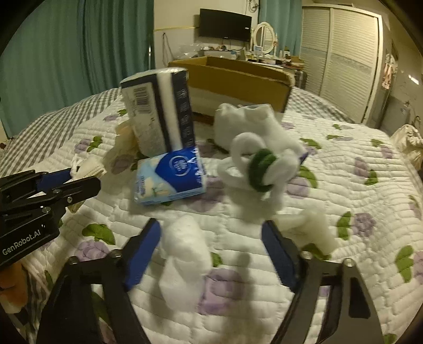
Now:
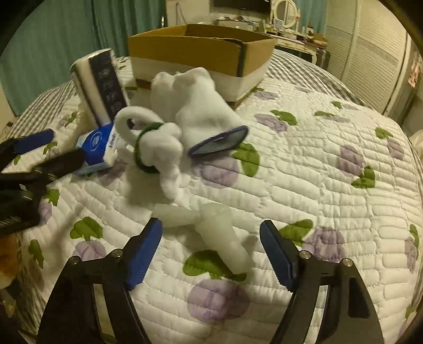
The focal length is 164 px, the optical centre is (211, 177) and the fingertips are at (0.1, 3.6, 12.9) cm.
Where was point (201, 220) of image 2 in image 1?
[308, 221]
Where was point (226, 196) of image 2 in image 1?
[307, 203]
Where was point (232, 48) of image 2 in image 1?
[282, 89]
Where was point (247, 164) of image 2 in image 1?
[309, 180]
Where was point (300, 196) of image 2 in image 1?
[341, 197]
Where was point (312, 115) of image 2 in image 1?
[326, 139]
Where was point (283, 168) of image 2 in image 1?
[329, 180]
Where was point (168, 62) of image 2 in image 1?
[220, 94]
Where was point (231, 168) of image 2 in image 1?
[302, 184]
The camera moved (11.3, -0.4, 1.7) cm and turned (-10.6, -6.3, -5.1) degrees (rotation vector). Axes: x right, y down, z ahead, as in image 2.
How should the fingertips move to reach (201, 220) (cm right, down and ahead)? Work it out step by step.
Same point in image 1: (308, 221)
Lens distortion: too large to triangulate
Depth by eye ≈ 11.2 cm
Right of the camera ≈ -0.7 cm
Down from the camera ≈ 3.1 cm
Offset = (right, down, depth) - fingertips = (-0.7, 3.1, 11.2) - (0.1, 3.6, 12.9) = (-0.8, -0.5, -1.7) cm
Between the fingers? yes
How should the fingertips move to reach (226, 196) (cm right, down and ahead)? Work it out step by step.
Same point in image 1: (307, 203)
Lens distortion: too large to triangulate
Depth by eye ≈ 13.6 cm
Right of the camera = (x - centre x) · depth / focal length = (226 - 211) · 13.6 / 164 = 1.2 cm
Down from the camera = (y - centre y) · depth / focal length = (196 - 177) · 13.6 / 164 = 1.6 cm
Offset = (right, down, depth) - fingertips = (1.2, 1.6, 13.6) - (0.1, 3.6, 12.9) = (1.1, -2.0, 0.7) cm
Between the fingers? no
